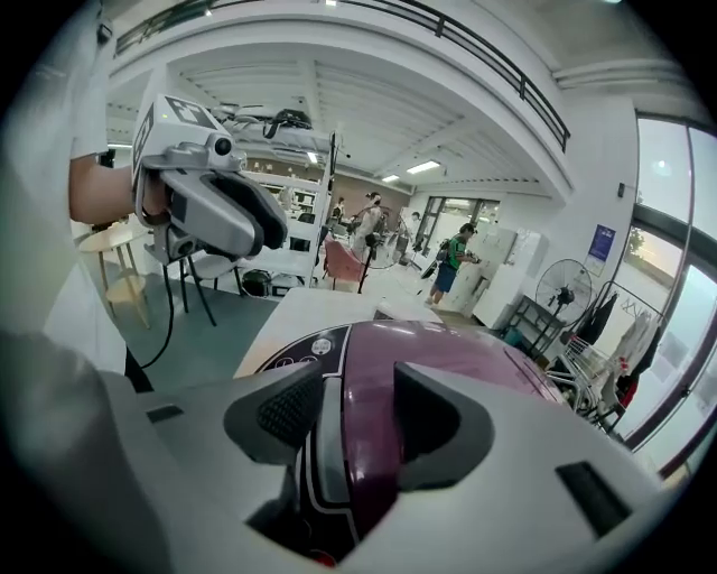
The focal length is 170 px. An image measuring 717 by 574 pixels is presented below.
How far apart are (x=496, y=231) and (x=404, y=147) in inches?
98.16

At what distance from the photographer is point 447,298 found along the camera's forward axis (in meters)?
3.48

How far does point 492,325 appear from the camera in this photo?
2.30m

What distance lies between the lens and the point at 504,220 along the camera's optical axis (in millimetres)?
2641

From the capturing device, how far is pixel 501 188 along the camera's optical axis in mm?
2707

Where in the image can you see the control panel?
(289, 361)

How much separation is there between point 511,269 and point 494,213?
5.892ft

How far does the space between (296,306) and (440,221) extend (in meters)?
5.61

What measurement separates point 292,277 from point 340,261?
72.3 cm

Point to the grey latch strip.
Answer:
[333, 448]

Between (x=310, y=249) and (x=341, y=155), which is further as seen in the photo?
(x=341, y=155)

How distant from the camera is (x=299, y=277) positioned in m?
2.13

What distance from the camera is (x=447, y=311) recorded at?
117.40 inches

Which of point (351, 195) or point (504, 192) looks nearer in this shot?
point (504, 192)

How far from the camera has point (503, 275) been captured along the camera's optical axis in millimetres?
2251

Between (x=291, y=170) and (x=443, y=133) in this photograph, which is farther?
(x=291, y=170)

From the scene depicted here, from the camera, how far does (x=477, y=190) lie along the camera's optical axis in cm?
339.6

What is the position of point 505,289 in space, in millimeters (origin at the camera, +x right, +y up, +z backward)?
(2280, -112, -2173)

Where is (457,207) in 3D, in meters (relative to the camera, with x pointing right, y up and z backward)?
(2.838, 2.162, -4.299)
